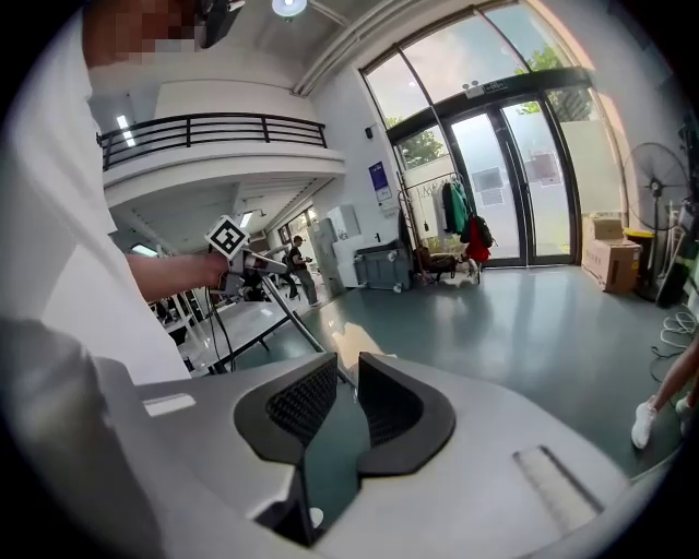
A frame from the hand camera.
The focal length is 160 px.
Q1. Which would the camera see as farther away: the spot at (217, 268) or the spot at (457, 199)? Answer in a sentence.
A1. The spot at (457, 199) is further.

Q2. How long would a straight line from the spot at (457, 199) to the spot at (263, 137) be? Tell me briefly.
A2. Roughly 276 centimeters in a straight line.

Q3. What's the camera depth reading for the spot at (393, 144)? Tell me briefly.
A3. 217 centimeters from the camera.

